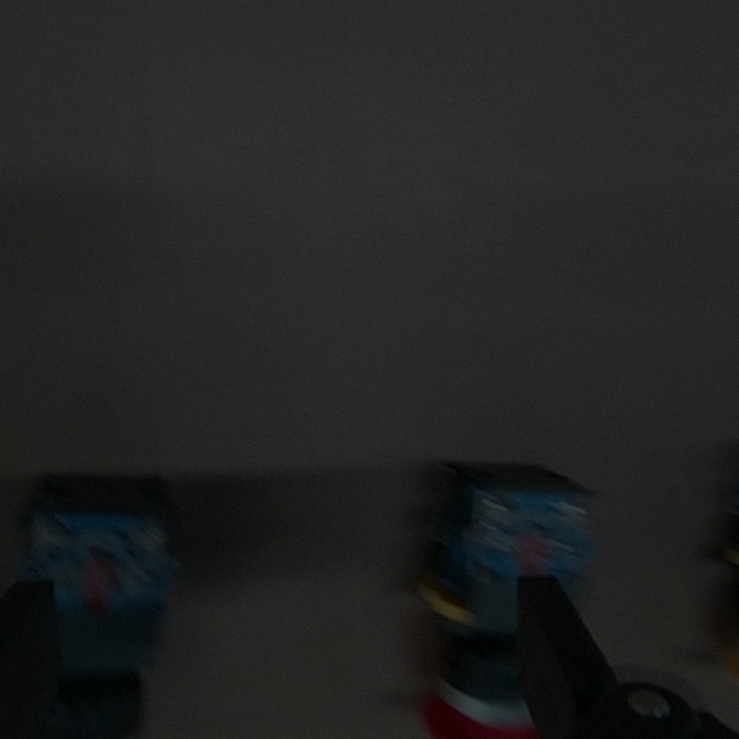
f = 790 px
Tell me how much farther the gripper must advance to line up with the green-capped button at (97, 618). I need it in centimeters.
1.1cm
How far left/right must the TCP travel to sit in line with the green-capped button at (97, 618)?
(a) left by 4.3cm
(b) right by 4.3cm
(a)
